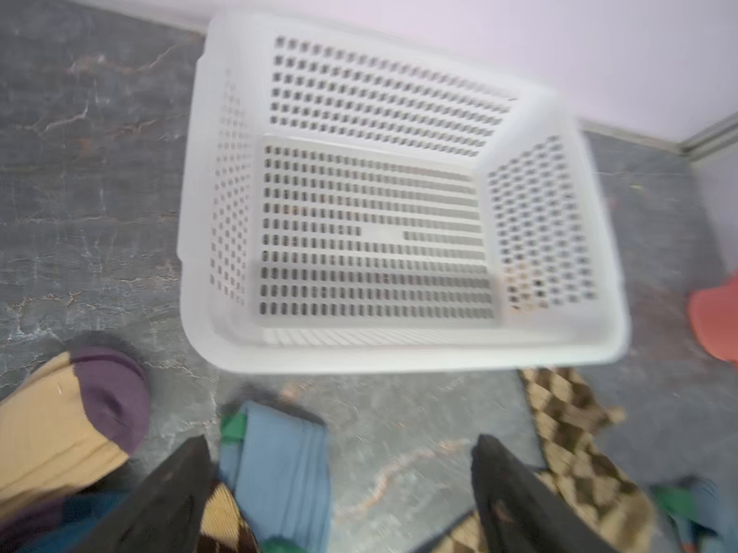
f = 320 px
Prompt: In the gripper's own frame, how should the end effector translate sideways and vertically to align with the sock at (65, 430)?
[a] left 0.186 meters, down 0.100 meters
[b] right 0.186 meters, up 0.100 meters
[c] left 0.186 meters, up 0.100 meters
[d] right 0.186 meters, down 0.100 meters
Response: a

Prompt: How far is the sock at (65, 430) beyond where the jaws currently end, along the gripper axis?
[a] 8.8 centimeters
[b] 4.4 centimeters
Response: a

